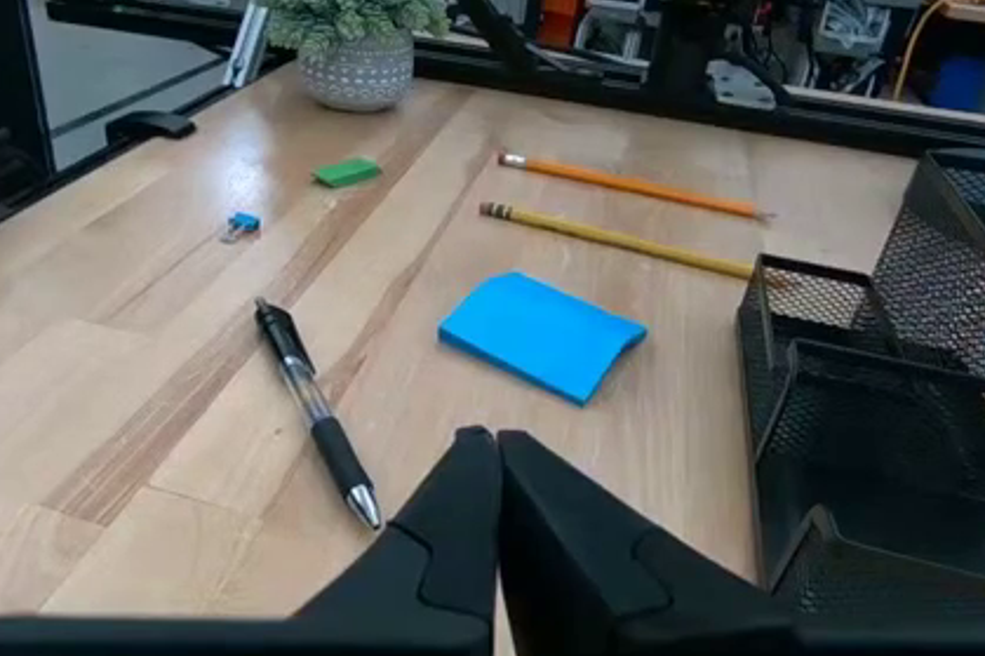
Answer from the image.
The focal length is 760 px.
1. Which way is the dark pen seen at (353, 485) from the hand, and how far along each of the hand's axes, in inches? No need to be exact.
left: 1, down: 3, forward: 5
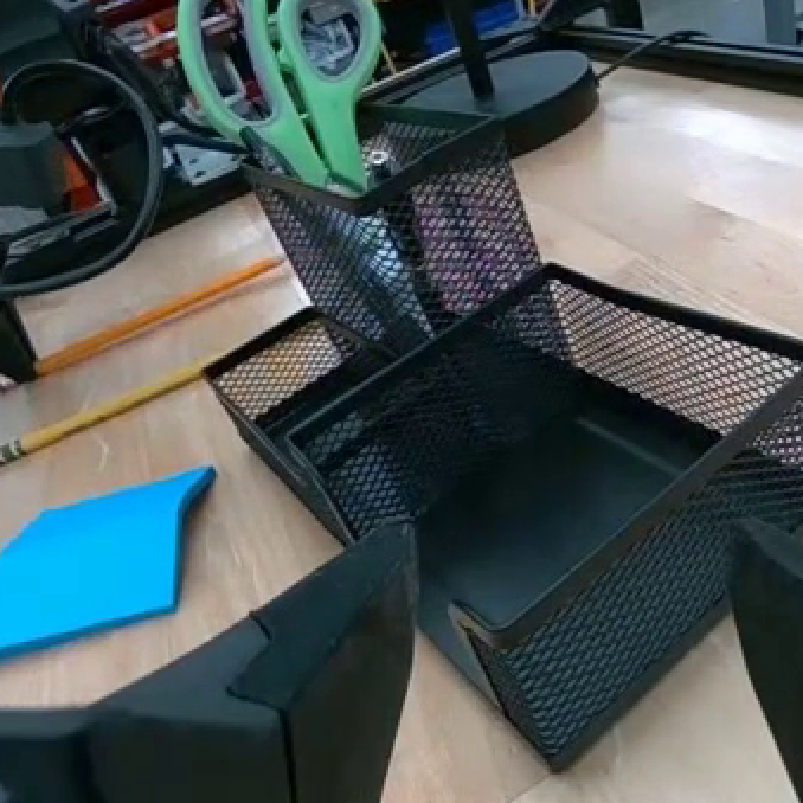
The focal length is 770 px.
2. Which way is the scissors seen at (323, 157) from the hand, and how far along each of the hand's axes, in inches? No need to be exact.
left: 3, up: 2, forward: 8
